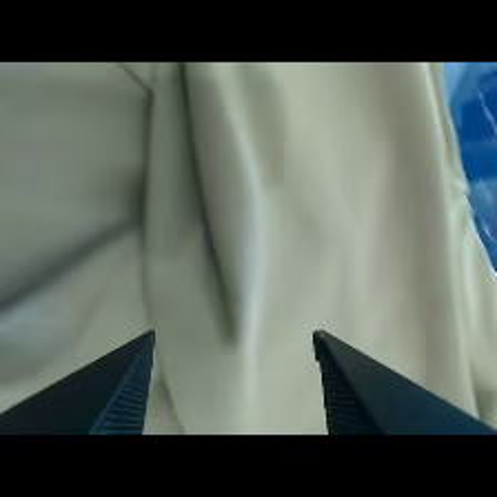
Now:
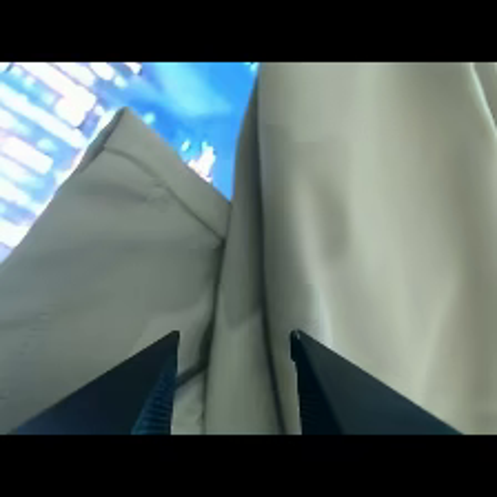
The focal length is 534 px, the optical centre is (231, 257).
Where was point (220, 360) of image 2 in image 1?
[160, 214]
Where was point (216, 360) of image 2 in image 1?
[156, 214]
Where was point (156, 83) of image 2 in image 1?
out of view
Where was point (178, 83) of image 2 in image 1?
out of view
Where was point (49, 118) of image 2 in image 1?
out of view
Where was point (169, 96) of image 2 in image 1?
out of view
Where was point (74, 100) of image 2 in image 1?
out of view
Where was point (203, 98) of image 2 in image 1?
out of view
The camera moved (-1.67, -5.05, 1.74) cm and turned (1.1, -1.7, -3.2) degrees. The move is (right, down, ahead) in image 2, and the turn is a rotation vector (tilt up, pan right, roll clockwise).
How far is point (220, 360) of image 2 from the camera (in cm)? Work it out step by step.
In image 1: (160, 214)
Lens distortion: small
Without the rotation = (160, 214) rotated by (-1.1, 1.7, 3.2) degrees = (178, 221)
Disparity in y = 221 − 360 = -139 px
Pixels from centre = 221 − 257 = -36 px
Depth = (focal length × move down − pixels from centre × move ahead) / disparity = (534 × (-5.05) − (-36) × 1.74) / (-139) = (-2696.7 − (-62.64)) / (-139) = -2634.06 / (-139) = 19.0 cm
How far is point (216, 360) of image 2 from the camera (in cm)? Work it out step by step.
In image 1: (156, 214)
Lens distortion: small
Without the rotation = (156, 214) rotated by (-1.1, 1.7, 3.2) degrees = (174, 221)
Disparity in y = 221 − 360 = -139 px
Pixels from centre = 221 − 257 = -36 px
Depth = (focal length × move down − pixels from centre × move ahead) / disparity = (534 × (-5.05) − (-36) × 1.74) / (-139) = (-2696.7 − (-62.64)) / (-139) = -2634.06 / (-139) = 19.0 cm
